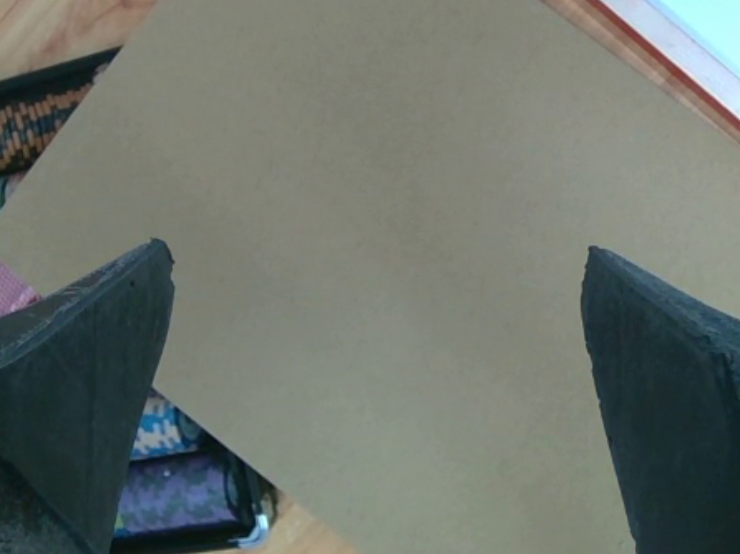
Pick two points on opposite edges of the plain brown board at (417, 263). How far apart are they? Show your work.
Actual size ~ 30.0 cm
Opposite edges: (257, 466), (593, 42)
Size in pixels = sqrt((593 - 257)**2 + (466 - 42)**2) = 541 px
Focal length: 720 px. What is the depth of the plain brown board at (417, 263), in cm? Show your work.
Depth = focal length * actual size / size in pixels = 720 * 30.0 / 541 = 39.9 cm
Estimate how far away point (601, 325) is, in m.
0.135
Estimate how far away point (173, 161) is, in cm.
40.7
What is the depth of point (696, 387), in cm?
9.5
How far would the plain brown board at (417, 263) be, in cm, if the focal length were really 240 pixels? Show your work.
Depth = focal length * actual size / size in pixels = 240 * 30.0 / 541 = 13.3 cm
